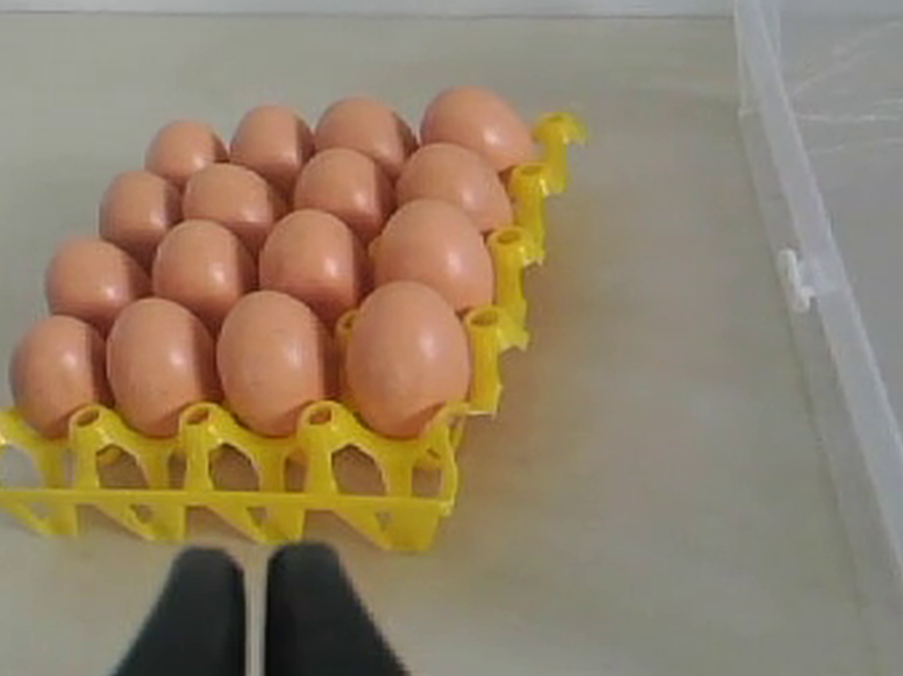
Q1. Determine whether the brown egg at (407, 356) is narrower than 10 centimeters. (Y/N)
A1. Y.

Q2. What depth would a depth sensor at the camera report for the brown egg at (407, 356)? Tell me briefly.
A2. Close to 45 centimeters.

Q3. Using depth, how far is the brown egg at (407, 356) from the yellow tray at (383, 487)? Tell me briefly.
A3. Best guess: 5 centimeters.

